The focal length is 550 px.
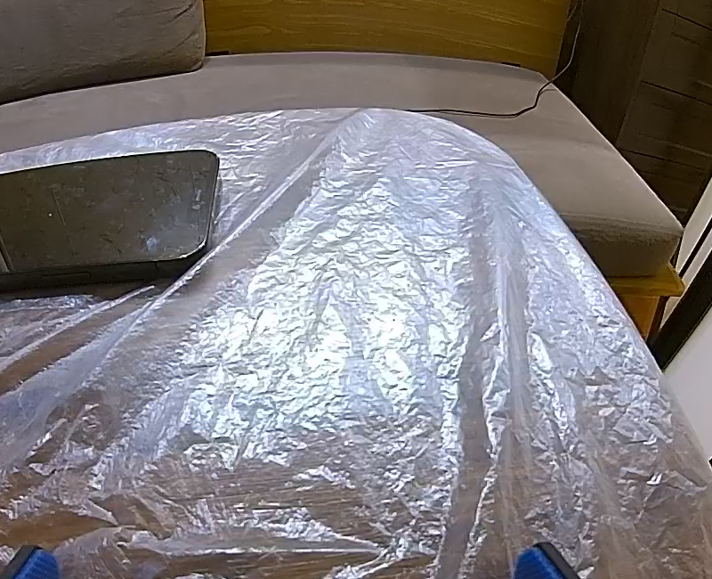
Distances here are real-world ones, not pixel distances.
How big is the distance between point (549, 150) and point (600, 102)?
1.433 ft

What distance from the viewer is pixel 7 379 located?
131mm

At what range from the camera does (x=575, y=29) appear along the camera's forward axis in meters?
1.358

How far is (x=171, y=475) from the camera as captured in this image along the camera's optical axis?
0.116m

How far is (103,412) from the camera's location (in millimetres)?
127

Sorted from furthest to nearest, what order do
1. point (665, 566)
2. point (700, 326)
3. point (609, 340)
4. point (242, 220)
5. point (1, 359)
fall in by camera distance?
point (700, 326), point (242, 220), point (609, 340), point (1, 359), point (665, 566)

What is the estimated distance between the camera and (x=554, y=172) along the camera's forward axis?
3.227 feet

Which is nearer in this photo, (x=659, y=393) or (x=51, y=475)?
(x=51, y=475)

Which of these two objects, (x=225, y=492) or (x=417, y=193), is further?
(x=417, y=193)

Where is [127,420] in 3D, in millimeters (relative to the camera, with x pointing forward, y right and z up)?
(125, -57, -31)

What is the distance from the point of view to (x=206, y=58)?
4.186 feet

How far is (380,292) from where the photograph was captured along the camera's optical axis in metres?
0.167

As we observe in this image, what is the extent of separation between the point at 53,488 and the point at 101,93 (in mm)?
1231

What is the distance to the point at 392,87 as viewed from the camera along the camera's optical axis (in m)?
1.192

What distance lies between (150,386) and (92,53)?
1251 mm

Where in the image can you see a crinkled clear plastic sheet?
(364, 383)

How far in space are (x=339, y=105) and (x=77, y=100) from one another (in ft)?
1.919

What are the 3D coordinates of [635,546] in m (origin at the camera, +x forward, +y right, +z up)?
(0.113, 0.071, -0.059)
